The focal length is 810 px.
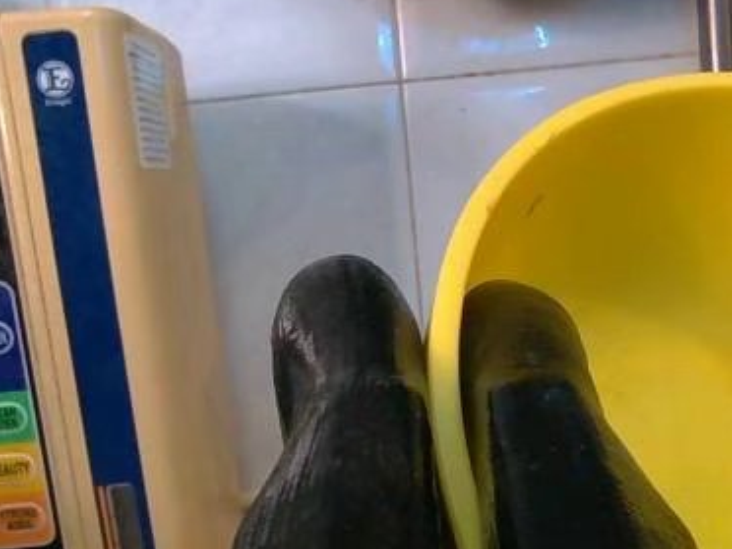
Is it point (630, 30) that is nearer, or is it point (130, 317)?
point (130, 317)

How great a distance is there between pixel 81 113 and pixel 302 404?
0.231 meters

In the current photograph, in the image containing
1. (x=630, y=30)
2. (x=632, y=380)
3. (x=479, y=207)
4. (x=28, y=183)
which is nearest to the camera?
(x=479, y=207)

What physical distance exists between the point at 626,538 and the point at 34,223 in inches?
10.26

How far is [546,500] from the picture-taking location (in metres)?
0.063

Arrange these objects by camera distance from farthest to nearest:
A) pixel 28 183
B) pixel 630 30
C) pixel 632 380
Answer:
pixel 630 30, pixel 28 183, pixel 632 380

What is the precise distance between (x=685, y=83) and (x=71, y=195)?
8.61 inches

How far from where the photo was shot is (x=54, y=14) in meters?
0.274

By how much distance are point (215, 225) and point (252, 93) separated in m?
0.077

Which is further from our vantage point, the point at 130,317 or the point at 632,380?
the point at 130,317

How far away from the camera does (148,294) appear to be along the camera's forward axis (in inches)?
11.30

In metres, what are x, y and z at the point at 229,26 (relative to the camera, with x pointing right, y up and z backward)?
(-0.076, 0.137, -0.443)

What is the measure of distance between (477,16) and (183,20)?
162mm

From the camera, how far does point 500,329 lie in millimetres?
88

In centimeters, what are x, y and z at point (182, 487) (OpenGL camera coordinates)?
(-6.9, -8.1, -29.8)

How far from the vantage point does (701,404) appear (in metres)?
0.150

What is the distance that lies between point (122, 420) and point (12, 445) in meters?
0.041

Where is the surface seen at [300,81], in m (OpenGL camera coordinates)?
(-0.036, 0.107, -0.444)

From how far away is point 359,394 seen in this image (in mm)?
73

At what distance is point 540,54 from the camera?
0.438 m

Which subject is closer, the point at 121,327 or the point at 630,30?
the point at 121,327

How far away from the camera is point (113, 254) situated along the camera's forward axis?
0.281 meters

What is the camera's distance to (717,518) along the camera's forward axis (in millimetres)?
142
